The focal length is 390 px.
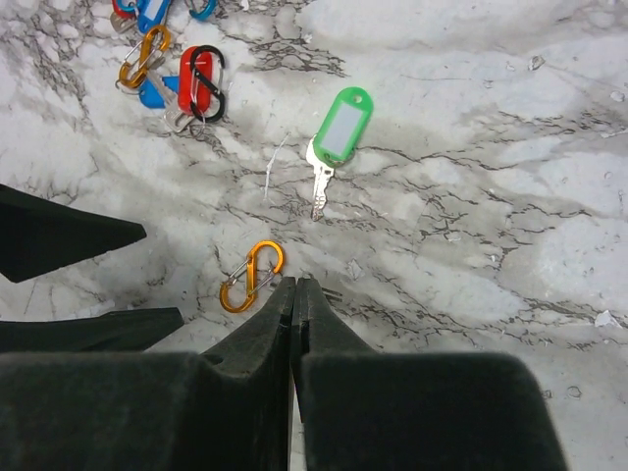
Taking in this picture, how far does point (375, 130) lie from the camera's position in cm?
22.3

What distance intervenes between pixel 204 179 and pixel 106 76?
0.408ft

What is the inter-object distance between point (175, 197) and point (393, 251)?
5.93 inches

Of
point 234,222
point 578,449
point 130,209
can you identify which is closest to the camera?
point 578,449

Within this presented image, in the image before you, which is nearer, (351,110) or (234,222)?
(351,110)

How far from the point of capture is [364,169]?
22.3 centimetres

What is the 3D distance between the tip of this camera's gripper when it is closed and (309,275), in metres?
0.079

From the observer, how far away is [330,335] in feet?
0.289

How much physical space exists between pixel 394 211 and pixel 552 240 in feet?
0.262

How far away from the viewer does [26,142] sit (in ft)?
1.019

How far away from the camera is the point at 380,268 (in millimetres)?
215

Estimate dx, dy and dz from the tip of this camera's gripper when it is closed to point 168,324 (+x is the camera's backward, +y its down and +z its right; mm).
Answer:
(-56, 28, -72)

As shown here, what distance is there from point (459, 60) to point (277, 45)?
0.113 meters

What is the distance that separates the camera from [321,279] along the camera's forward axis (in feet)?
0.740

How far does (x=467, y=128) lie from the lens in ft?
0.681

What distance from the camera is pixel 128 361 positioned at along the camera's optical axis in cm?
3.4

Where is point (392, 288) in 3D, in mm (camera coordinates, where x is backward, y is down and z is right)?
(-212, 28, 42)

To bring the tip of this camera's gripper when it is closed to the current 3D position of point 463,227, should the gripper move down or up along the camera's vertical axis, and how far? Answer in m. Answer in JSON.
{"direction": "up", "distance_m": 0.024}

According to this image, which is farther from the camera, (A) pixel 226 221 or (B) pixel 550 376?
(A) pixel 226 221

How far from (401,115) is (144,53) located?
19.0 centimetres

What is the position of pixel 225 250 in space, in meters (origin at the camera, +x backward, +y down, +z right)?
(-0.246, 0.008, -0.058)

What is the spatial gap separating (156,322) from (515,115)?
0.215 metres

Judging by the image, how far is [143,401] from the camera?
0.032 m

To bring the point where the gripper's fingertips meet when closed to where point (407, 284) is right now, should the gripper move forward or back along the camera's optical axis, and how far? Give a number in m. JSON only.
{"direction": "forward", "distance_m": 0.061}

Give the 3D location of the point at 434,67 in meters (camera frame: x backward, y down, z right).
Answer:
(-0.216, -0.096, 0.067)

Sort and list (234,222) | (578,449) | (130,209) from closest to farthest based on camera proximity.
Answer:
(578,449), (234,222), (130,209)
